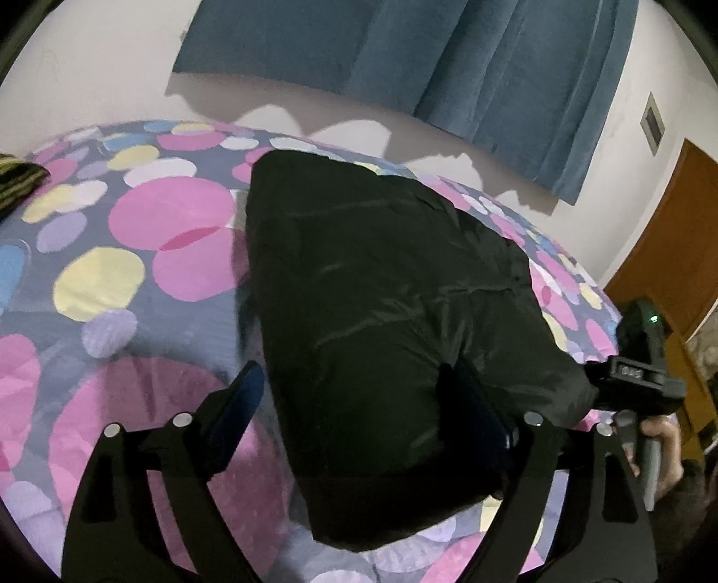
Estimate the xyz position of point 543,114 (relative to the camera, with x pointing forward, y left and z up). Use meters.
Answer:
(0.617, -0.603, 0.582)

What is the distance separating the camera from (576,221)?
44.69 inches

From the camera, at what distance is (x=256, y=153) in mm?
439

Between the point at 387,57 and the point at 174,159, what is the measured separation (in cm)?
52.9

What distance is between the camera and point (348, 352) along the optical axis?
108 millimetres

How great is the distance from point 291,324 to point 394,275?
0.06 metres

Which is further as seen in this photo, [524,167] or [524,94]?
[524,167]

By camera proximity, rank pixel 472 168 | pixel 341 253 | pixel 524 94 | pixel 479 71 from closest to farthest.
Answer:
pixel 341 253 → pixel 479 71 → pixel 524 94 → pixel 472 168

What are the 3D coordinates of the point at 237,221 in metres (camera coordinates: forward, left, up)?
(0.287, 0.138, 0.080)

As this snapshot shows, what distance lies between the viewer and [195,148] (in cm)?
39.3

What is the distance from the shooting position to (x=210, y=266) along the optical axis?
8.83 inches

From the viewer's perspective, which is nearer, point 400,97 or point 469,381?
point 469,381

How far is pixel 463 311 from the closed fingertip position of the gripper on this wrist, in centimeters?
6.4

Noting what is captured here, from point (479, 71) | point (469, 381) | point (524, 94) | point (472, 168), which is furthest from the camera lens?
point (472, 168)

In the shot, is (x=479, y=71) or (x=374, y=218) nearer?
(x=374, y=218)

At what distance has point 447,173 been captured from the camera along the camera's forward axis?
846mm

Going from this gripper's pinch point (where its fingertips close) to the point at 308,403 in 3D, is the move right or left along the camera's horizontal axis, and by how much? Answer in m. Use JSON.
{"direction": "left", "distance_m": 0.019}

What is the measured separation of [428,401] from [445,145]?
0.89 metres

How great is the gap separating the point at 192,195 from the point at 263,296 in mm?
255

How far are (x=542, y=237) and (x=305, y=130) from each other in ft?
2.74

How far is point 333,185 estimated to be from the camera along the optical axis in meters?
0.21

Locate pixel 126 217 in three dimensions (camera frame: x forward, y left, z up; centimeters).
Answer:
(22.2, 26.0, 8.4)

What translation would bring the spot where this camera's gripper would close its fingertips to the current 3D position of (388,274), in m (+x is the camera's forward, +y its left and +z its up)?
(0.016, -0.016, 0.044)

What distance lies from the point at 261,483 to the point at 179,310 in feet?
0.45

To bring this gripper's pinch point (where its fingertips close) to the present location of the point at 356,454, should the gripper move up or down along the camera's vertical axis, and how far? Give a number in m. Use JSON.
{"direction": "down", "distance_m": 0.021}

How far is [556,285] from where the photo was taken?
513 mm

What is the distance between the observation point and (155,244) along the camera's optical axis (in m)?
0.21
